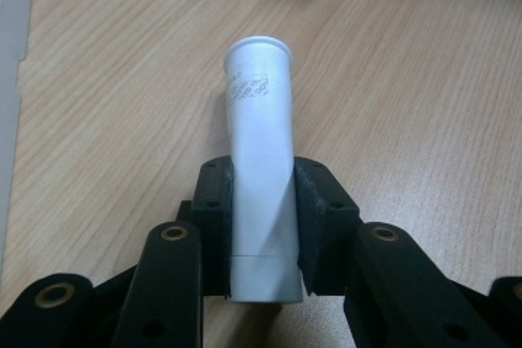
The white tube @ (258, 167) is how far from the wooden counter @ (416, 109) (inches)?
~3.5 in
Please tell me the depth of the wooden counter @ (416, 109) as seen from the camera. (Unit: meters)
I'd estimate 0.136 m.
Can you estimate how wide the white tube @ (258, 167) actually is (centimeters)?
Around 1.8 cm, I'd say.
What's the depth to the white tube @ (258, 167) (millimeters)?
Somewhere near 92 mm.
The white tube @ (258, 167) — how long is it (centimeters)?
8.1 cm, roughly.
